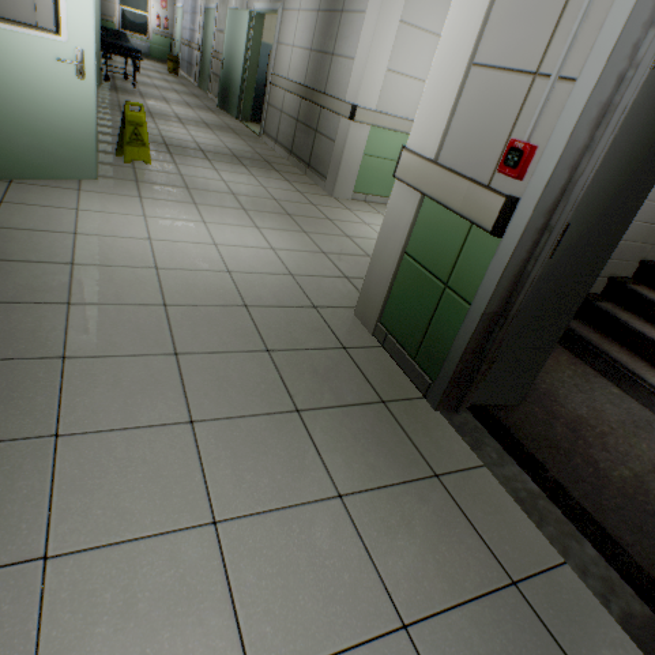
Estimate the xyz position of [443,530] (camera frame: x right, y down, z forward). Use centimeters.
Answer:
(46, 81, 172)

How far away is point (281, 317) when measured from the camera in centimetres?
284

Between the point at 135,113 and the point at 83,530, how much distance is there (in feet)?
15.7

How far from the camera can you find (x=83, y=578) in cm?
127

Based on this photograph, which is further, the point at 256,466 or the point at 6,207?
the point at 6,207

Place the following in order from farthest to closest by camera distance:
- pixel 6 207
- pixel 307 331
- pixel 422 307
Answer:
pixel 6 207 → pixel 307 331 → pixel 422 307

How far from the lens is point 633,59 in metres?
1.61

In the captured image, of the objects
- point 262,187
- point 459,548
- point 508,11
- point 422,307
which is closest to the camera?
point 459,548

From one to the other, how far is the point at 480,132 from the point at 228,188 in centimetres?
358

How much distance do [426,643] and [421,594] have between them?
150 mm

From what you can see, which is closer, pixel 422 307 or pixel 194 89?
pixel 422 307

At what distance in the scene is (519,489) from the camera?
2.03 m

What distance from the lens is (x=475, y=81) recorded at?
2.15 m

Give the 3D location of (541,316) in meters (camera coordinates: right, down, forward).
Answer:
(1.11, -0.06, 2.27)

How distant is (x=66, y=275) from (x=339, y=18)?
519 cm

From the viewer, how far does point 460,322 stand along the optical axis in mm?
2244

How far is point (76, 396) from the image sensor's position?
1847mm

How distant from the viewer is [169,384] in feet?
6.73

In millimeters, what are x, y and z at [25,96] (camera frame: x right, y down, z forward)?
(-2359, -1807, 3425)

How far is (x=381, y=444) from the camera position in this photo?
206cm

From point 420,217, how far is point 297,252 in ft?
5.22

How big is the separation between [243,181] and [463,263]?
4.01 m
